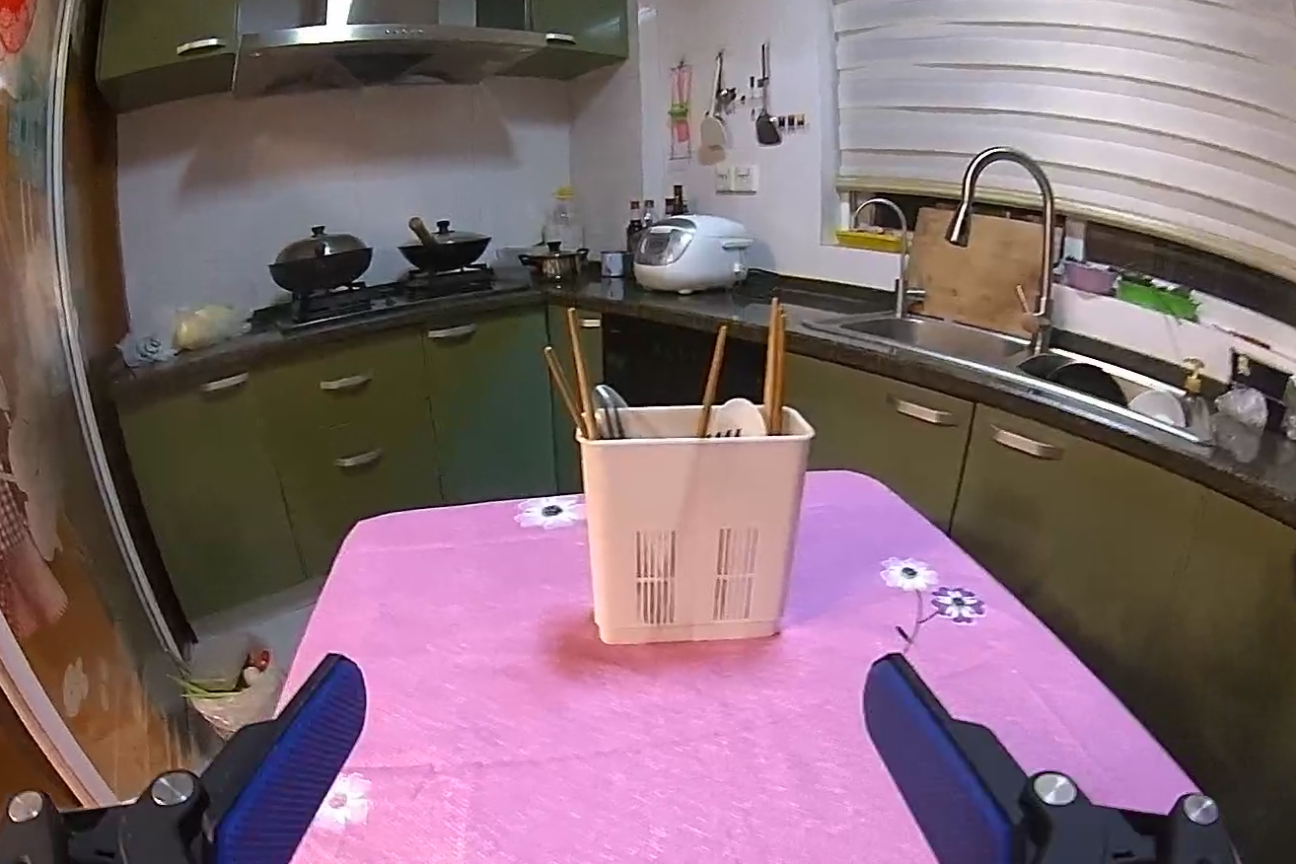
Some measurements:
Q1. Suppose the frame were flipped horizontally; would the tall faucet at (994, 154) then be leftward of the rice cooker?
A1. yes

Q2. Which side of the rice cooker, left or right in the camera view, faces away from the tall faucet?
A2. left

